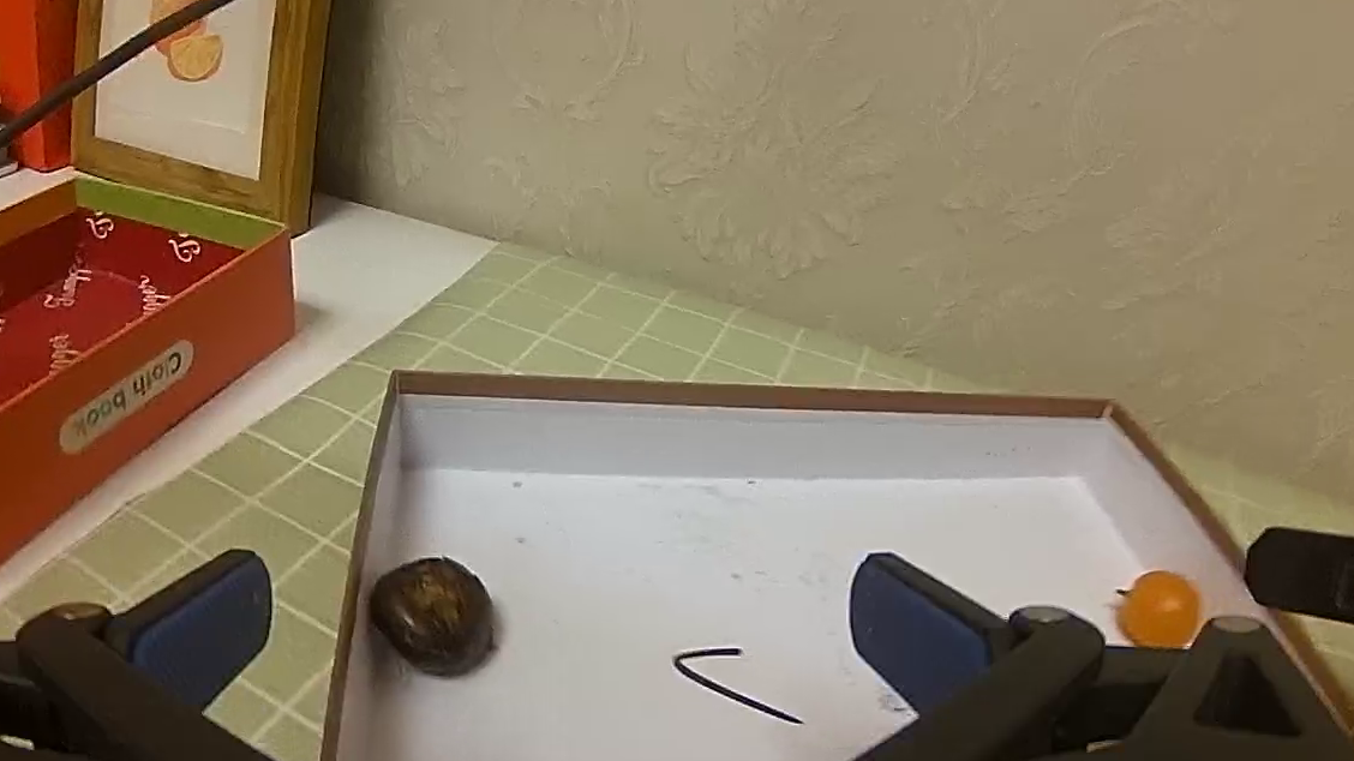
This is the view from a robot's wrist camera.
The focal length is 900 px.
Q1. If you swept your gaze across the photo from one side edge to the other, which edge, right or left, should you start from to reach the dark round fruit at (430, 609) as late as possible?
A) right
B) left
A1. A)

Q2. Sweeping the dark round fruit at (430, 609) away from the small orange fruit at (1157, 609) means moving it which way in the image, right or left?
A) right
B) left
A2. B)

